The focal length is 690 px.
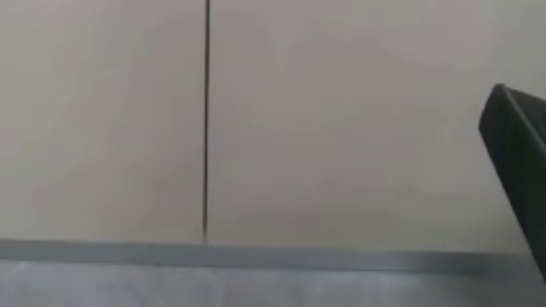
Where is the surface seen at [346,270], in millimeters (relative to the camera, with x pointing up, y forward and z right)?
(-154, 918, 94)

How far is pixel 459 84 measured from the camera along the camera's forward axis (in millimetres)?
629

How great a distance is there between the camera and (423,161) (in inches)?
27.50

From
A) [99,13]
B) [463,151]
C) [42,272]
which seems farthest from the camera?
[42,272]

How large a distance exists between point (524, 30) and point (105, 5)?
0.346 m

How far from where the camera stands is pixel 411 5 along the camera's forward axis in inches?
22.22

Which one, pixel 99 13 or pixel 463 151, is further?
pixel 463 151

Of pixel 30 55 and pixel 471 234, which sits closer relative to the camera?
pixel 30 55

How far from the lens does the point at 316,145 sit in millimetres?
672

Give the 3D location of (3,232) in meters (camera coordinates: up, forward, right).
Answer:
(-0.090, 0.740, -0.305)

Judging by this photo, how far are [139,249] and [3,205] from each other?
216mm

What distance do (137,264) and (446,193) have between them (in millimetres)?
406

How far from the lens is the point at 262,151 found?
0.674 m

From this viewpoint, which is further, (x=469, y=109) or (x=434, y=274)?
(x=434, y=274)

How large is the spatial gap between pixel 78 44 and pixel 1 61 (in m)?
0.073

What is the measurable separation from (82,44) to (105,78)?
0.129ft

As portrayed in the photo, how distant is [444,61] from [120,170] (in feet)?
1.066

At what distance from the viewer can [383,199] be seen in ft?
2.421

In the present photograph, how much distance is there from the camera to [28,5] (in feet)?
1.749

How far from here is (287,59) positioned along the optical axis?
1.951 ft

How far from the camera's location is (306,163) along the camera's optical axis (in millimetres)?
690

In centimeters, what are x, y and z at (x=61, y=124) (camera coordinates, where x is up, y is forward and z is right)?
(2.8, 63.0, -20.1)

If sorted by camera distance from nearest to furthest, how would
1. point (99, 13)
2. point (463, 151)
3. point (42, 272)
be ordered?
point (99, 13) < point (463, 151) < point (42, 272)
